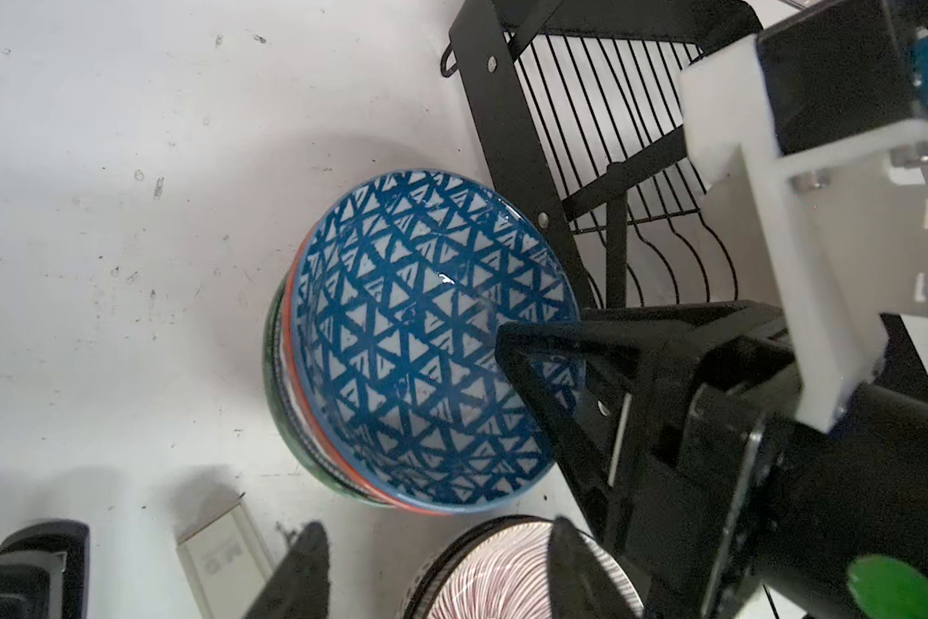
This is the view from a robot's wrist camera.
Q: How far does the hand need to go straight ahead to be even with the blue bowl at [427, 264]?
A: Around 0.130 m to go.
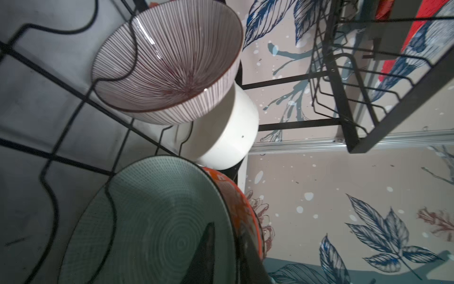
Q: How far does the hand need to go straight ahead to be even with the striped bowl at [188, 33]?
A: Around 0.114 m to go.
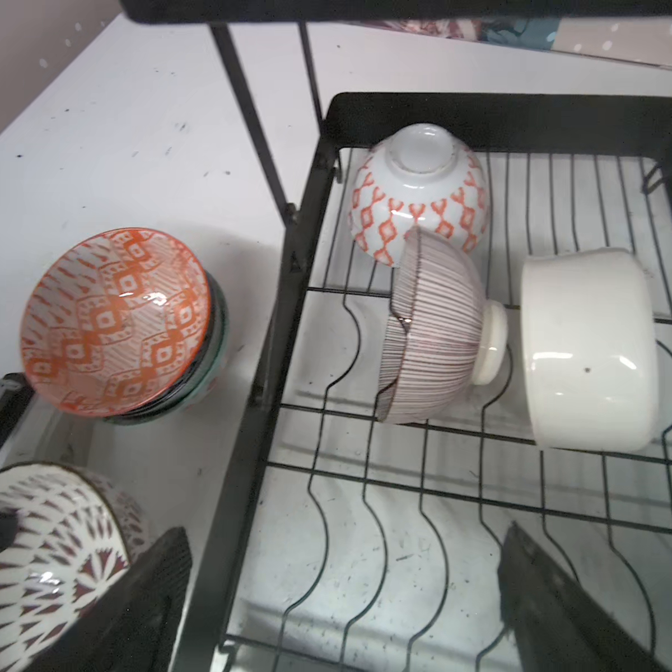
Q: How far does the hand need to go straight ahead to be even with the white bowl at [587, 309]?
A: Around 0.102 m to go.
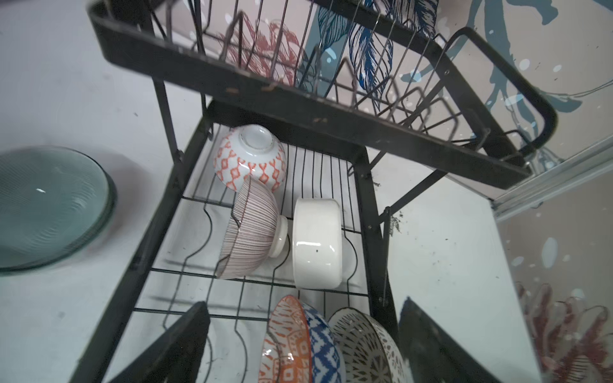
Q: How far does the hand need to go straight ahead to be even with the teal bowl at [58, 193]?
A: Around 0.152 m to go.
